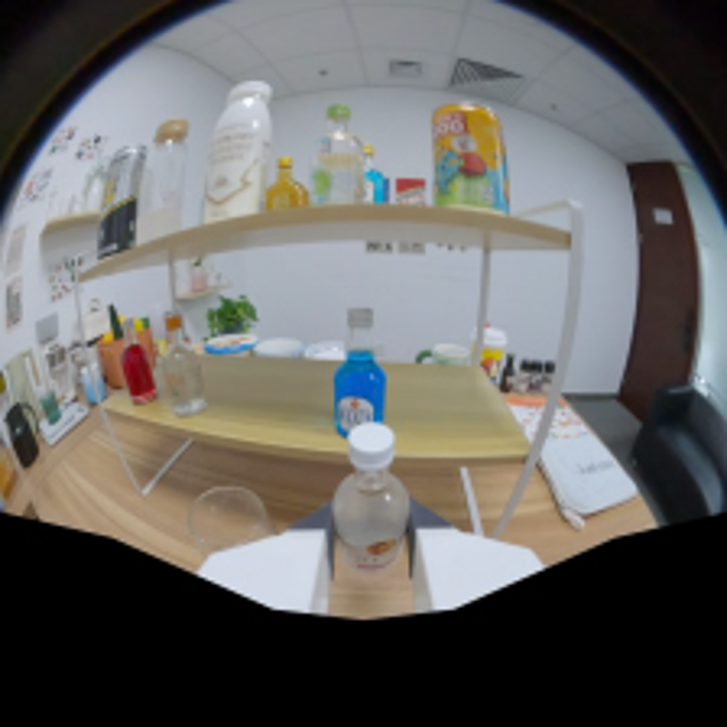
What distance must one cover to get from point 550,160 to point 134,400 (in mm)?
2682

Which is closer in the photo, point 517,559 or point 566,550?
point 517,559

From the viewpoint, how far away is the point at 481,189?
0.141 meters

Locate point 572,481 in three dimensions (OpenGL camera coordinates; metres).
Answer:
(0.316, -0.176, -0.312)

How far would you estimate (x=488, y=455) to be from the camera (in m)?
0.197

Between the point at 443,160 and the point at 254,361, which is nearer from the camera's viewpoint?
the point at 443,160

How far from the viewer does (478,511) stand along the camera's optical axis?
0.319m

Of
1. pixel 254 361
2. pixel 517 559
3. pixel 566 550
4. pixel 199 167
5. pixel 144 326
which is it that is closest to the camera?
pixel 517 559

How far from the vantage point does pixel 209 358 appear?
402 mm

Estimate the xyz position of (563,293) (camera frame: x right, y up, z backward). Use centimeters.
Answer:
(157.5, 56.8, -177.8)

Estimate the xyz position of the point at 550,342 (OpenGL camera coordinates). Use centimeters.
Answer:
(150.8, 18.8, -193.4)

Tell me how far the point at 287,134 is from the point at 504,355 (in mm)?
2185

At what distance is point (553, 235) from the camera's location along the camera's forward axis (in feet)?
0.437

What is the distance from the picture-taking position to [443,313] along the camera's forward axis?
1.962 m

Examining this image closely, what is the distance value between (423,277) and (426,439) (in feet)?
6.025

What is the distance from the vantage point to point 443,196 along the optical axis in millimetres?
159

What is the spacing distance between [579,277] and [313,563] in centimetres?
20.3

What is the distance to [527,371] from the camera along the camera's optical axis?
2.039ft

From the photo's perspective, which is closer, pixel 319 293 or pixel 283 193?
pixel 283 193

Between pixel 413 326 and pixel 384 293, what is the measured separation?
31.6 centimetres

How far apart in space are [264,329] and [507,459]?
219.8cm

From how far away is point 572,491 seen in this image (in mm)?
293

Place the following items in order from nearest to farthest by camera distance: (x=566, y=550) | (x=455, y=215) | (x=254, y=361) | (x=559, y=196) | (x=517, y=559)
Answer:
(x=517, y=559)
(x=455, y=215)
(x=566, y=550)
(x=254, y=361)
(x=559, y=196)
